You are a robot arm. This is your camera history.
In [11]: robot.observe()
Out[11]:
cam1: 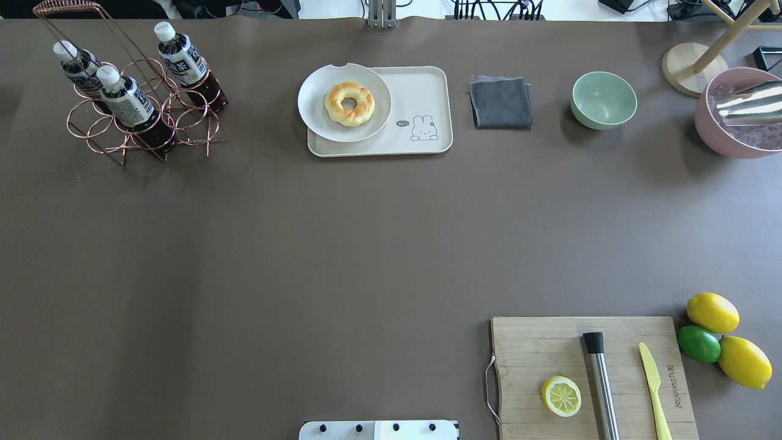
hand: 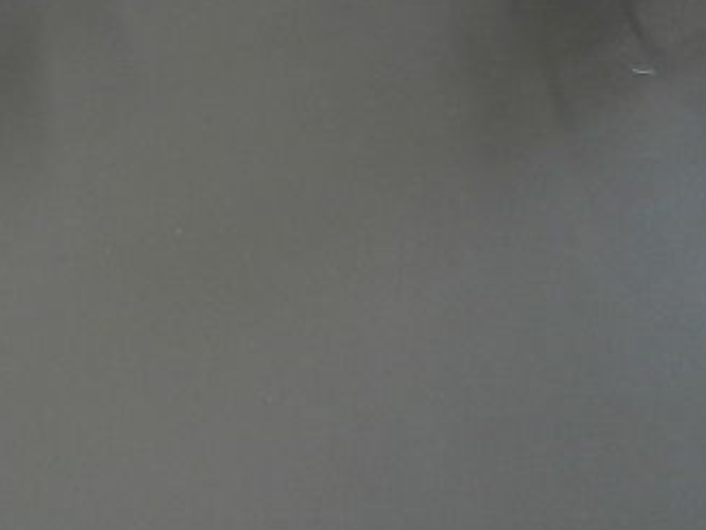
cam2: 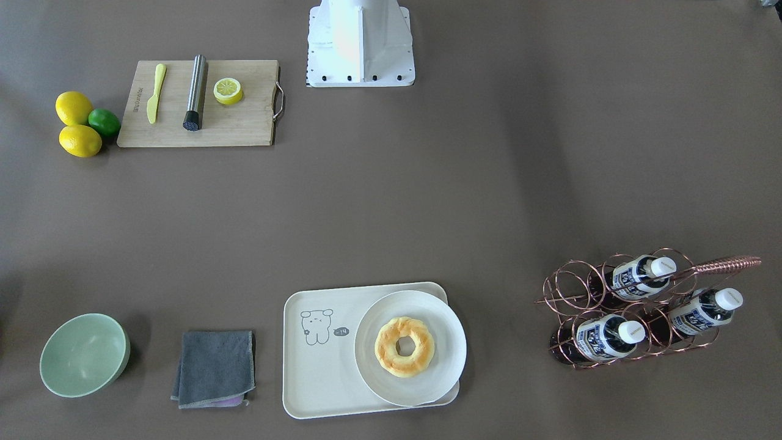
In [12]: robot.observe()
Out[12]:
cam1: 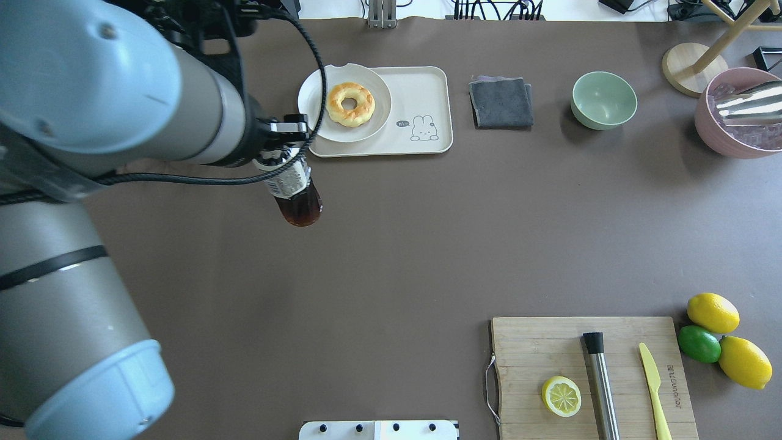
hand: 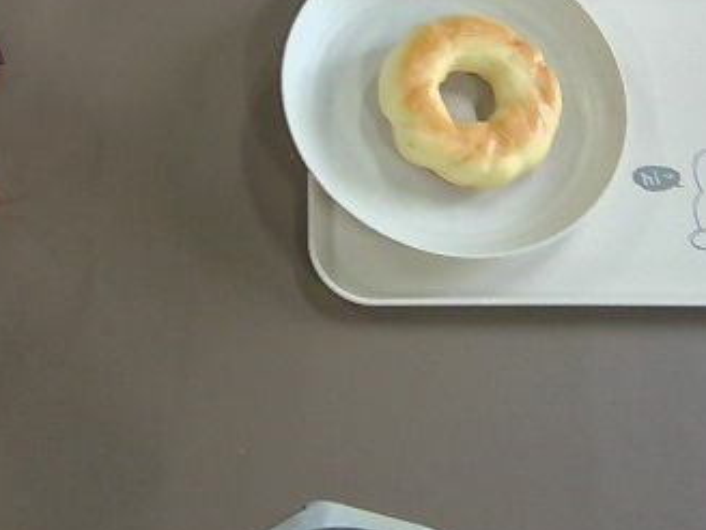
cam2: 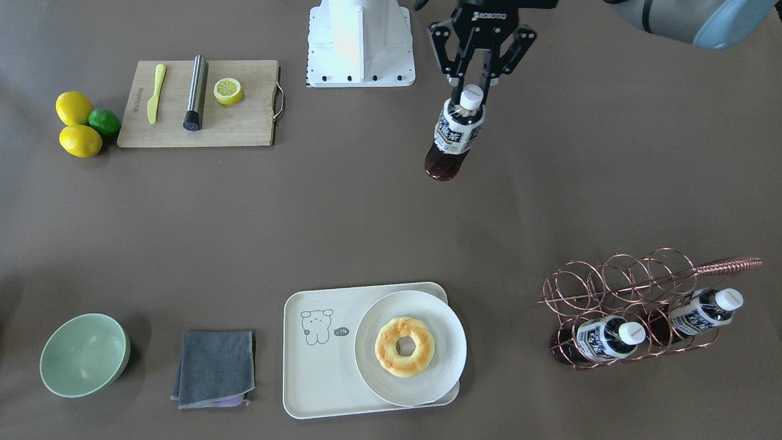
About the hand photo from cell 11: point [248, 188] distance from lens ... 17.2 inches
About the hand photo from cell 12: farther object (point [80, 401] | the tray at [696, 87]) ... the tray at [696, 87]
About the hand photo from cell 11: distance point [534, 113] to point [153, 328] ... 7.6 inches
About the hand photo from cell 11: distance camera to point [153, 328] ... 16.7 inches
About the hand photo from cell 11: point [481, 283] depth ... 17.0 inches
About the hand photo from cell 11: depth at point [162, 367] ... 16.6 inches
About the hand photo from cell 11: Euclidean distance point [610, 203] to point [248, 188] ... 6.2 inches
